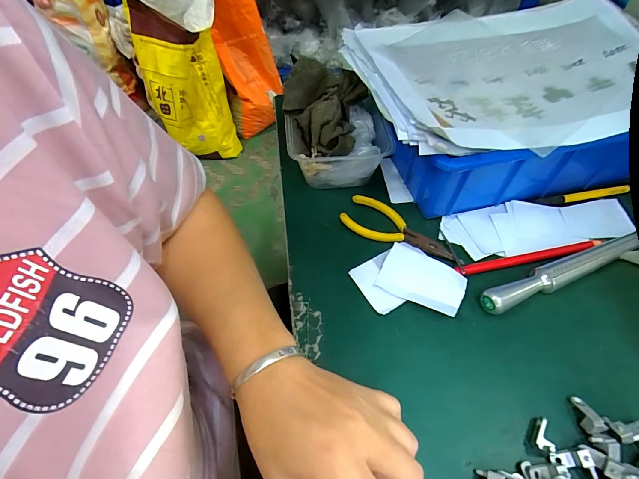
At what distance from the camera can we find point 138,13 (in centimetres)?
128.8

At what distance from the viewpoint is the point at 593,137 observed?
0.937 ft

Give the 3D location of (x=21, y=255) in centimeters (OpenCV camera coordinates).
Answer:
(-11.8, 0.6, 12.9)

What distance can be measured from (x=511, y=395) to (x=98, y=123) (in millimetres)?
323

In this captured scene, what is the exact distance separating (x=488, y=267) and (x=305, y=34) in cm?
219.8

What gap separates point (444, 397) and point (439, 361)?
1.07 inches

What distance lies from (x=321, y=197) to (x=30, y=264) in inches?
11.07

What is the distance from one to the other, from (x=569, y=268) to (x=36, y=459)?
38.0cm

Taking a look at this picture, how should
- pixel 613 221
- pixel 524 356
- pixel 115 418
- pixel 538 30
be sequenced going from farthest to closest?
pixel 538 30
pixel 613 221
pixel 524 356
pixel 115 418

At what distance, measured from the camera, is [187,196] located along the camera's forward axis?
25.8cm

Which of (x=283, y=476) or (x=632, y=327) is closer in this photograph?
(x=283, y=476)

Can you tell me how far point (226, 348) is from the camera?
224 millimetres

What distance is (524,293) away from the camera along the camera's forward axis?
0.286 m

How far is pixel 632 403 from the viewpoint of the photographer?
24.5cm

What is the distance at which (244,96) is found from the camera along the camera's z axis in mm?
1658

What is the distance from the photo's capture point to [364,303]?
29.6 centimetres

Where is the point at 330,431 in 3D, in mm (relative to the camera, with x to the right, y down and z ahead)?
(6, 107, 182)

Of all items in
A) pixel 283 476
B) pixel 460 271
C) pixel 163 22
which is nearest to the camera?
pixel 283 476

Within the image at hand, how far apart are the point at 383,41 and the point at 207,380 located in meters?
0.417

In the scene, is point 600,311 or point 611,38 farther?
point 611,38

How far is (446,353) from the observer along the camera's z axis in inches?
10.56

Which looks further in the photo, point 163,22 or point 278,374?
point 163,22

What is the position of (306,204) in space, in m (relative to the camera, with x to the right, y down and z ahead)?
(-0.015, -0.041, 0.375)
